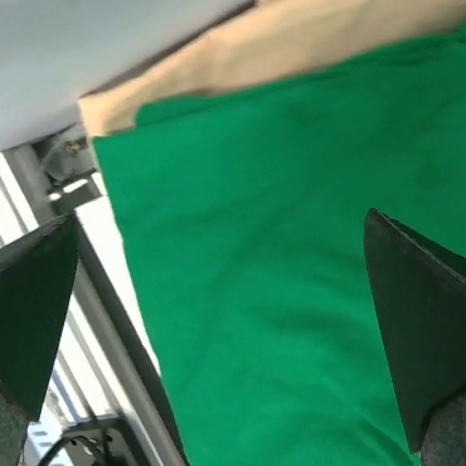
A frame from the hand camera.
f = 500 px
> How far am I from the green cloth near (241,192), measured at the fingertips? (Unit: inches)
3.2 inches
